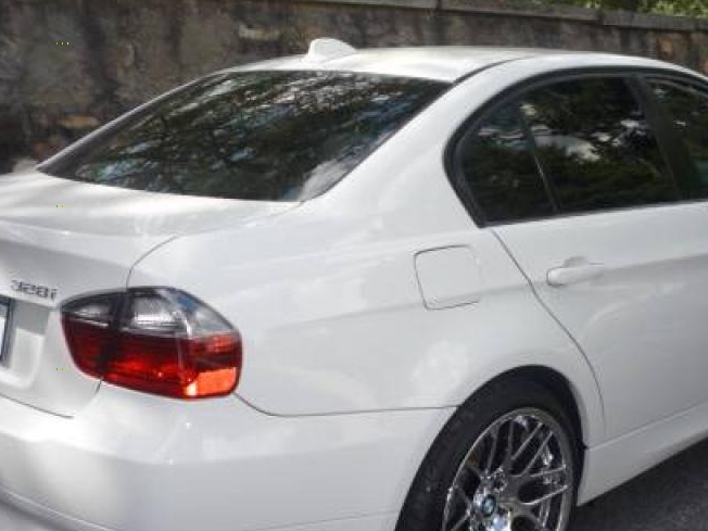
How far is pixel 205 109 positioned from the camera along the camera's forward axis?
313 centimetres

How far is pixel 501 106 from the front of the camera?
2.82 m

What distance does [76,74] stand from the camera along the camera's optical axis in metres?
5.49

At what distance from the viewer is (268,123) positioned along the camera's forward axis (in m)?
2.86

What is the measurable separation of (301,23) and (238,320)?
15.3ft

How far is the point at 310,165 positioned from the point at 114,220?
522 millimetres

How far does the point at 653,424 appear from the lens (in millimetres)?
3050

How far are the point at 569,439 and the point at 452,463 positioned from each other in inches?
20.2

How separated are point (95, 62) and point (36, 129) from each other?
52cm

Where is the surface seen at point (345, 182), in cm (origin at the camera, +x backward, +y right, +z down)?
(-244, -2, -20)

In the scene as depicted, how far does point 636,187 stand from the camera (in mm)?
3103

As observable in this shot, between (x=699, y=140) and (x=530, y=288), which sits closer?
(x=530, y=288)

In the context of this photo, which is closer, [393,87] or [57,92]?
[393,87]

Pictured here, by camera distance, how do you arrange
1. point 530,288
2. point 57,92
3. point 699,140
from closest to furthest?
point 530,288 < point 699,140 < point 57,92

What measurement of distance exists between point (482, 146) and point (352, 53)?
33.7 inches

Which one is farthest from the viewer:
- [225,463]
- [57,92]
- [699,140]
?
[57,92]

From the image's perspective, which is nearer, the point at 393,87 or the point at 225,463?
the point at 225,463

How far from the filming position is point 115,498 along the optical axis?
2.09 m

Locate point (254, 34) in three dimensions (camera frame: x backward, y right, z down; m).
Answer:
(-6.24, -0.63, -1.46)

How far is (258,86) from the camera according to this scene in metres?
3.20

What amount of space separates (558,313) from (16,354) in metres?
1.38

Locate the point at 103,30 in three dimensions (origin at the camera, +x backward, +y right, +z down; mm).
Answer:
(-5593, -1406, -1321)

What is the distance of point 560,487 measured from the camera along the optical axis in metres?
2.77
